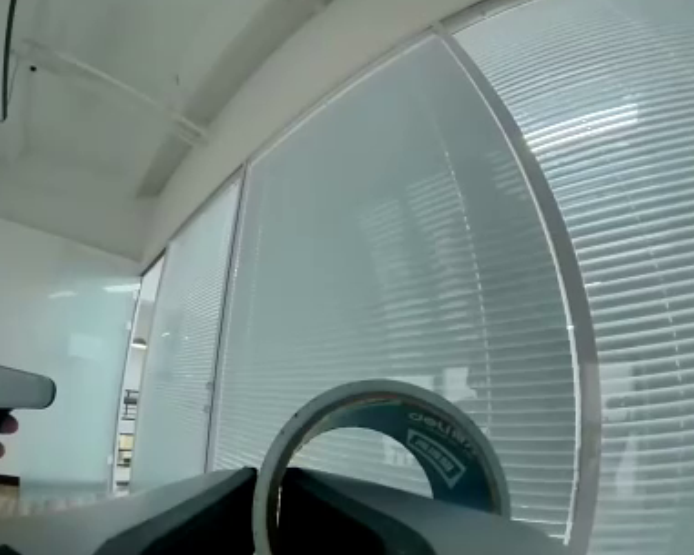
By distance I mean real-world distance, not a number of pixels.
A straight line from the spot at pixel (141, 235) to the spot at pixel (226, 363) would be 2.3 m long.
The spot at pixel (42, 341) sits 1.2 m from the camera.
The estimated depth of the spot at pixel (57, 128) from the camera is 1.4 m.
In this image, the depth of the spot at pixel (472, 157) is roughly 0.6 m.
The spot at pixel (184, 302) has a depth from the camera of 1.3 m.
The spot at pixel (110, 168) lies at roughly 2.0 m from the camera.
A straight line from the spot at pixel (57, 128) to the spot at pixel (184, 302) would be 2.0 m long.
